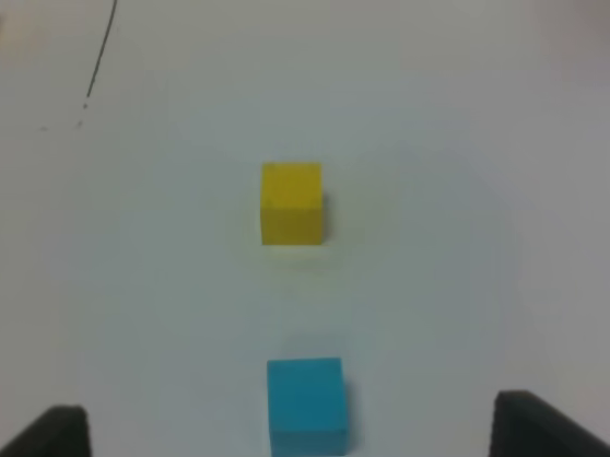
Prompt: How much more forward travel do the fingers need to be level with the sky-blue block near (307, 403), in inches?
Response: The sky-blue block near (307, 403) is 7.4in ahead.

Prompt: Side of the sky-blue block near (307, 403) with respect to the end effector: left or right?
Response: That's right.

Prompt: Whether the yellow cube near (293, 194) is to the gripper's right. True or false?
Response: true

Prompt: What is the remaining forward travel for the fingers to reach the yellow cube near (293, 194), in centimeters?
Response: Close to 31.5cm.

